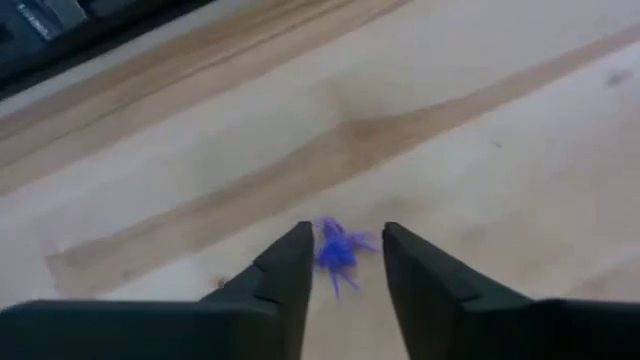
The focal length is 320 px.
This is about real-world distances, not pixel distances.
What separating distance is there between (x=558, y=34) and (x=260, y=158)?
142mm

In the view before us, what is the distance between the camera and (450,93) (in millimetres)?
140

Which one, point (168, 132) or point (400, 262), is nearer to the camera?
point (400, 262)

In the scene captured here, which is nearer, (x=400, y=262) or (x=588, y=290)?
(x=400, y=262)

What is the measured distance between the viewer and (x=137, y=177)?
13.5 cm

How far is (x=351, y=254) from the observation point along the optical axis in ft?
0.456

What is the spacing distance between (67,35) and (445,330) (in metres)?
0.156

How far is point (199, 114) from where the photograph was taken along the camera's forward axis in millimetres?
136

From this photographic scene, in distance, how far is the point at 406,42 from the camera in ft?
0.456

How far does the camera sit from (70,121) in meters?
0.134

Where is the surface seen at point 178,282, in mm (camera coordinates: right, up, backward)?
(-61, -42, -136)

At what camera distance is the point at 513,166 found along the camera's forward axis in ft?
0.464

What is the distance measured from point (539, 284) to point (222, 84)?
0.163m

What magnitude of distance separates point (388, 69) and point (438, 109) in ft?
0.091

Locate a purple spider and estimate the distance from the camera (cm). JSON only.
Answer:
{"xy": [338, 253], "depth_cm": 13.8}

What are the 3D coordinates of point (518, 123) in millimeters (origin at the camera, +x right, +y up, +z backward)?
(86, 26, -141)

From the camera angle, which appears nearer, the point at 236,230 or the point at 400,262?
the point at 400,262

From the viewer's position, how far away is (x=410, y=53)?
139 millimetres
